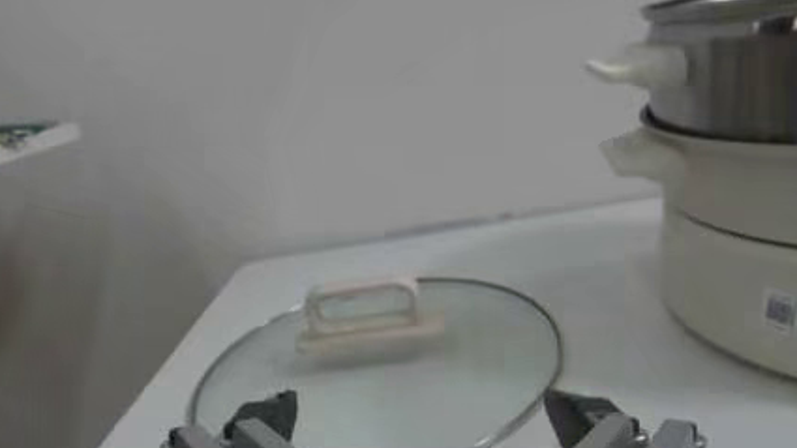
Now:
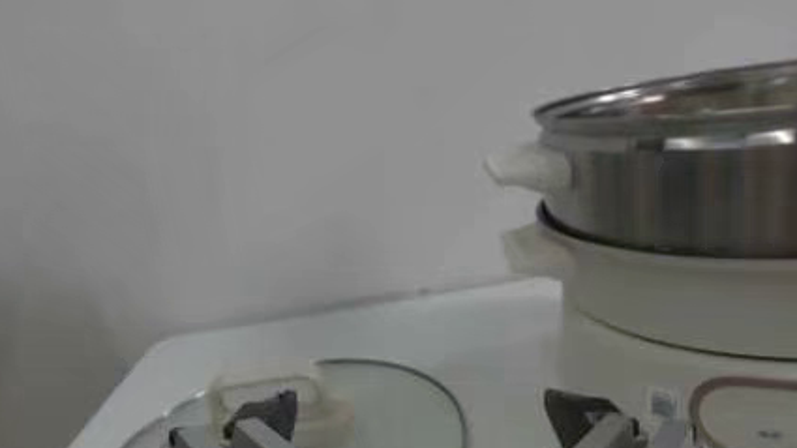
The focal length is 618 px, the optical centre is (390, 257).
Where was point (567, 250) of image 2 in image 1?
[677, 150]
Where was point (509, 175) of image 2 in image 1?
[618, 73]
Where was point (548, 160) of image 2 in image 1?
[662, 55]
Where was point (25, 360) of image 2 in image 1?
[122, 285]
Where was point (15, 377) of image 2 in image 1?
[114, 301]
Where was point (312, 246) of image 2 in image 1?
[394, 173]
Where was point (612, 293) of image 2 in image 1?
[726, 194]
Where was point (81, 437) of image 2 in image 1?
[182, 349]
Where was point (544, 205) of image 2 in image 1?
[649, 109]
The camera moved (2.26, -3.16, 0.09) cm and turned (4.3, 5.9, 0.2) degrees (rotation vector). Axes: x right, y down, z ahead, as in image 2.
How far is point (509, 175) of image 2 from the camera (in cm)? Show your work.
Match in image 1: (618, 73)
Lens distortion: small
Corrected for the turn = (618, 73) rotated by (-4.3, -5.9, -0.2) degrees = (544, 127)
Shift in y = 127 - 175 = -48 px
Pixels from centre = 127 - 257 = -130 px
Depth = (focal length * move down - pixels from centre * move ahead) / shift = (618 * (-3.16) - (-130) * 0.09) / (-48) = (-1952.88 - (-11.7)) / (-48) = -1941.18 / (-48) = 40.4 cm
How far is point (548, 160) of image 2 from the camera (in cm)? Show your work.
Match in image 1: (662, 55)
Lens distortion: small
Corrected for the turn = (662, 55) rotated by (-4.3, -5.9, -0.2) degrees = (584, 111)
Shift in y = 111 - 160 = -49 px
Pixels from centre = 111 - 257 = -146 px
Depth = (focal length * move down - pixels from centre * move ahead) / shift = (618 * (-3.16) - (-146) * 0.09) / (-49) = (-1952.88 - (-13.14)) / (-49) = -1939.74 / (-49) = 39.6 cm
